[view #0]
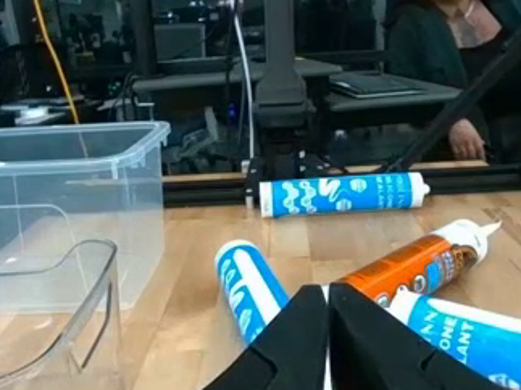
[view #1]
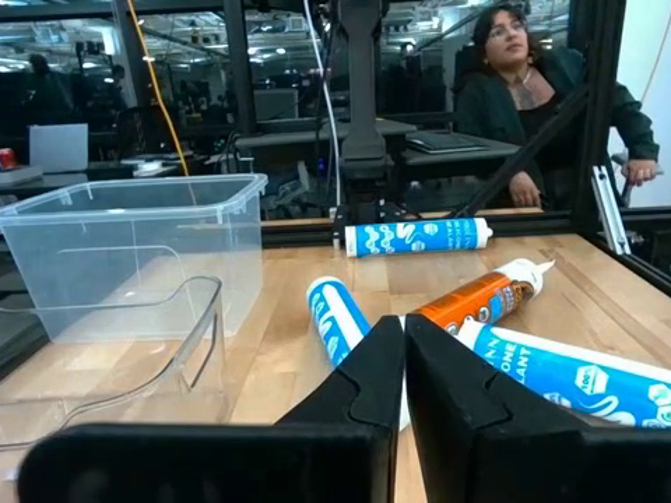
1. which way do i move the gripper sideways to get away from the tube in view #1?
Left
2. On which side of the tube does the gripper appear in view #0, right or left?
Left
